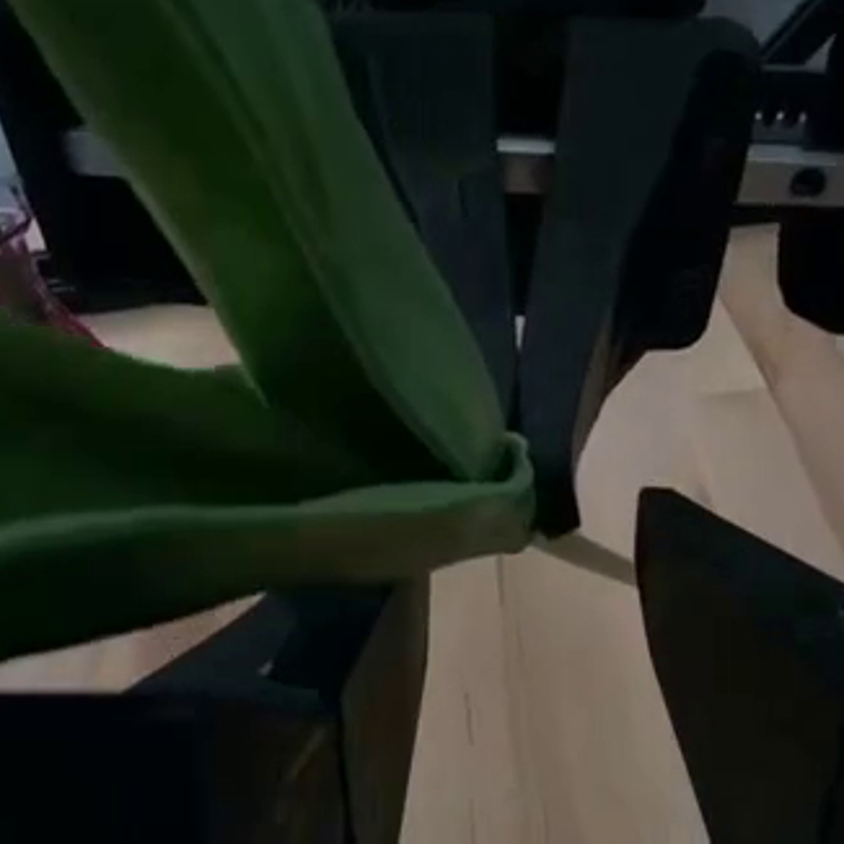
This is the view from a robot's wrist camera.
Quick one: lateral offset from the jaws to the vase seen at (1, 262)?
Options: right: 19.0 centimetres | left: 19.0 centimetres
left: 19.0 centimetres
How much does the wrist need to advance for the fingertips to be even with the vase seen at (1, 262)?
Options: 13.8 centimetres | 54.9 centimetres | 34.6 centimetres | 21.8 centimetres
21.8 centimetres
